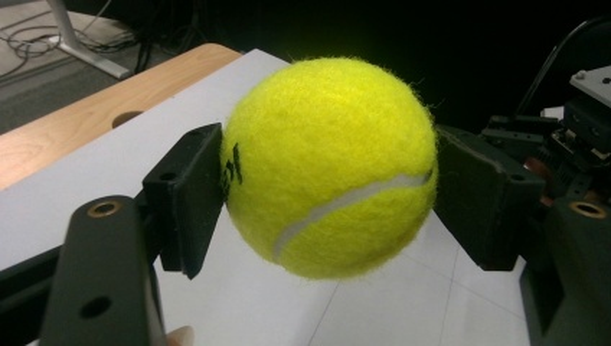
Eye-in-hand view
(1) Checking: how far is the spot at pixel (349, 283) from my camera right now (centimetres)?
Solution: About 27.6 cm from the camera.
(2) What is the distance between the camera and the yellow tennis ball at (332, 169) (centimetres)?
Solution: Around 7.6 cm.
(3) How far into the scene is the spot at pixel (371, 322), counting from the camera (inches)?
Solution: Approximately 10.1 in.
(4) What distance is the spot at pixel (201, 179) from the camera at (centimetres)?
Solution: I'd say 8.7 cm.
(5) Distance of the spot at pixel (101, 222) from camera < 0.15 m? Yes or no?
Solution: Yes.
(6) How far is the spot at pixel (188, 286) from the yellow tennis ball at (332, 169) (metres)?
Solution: 0.220 m or so.
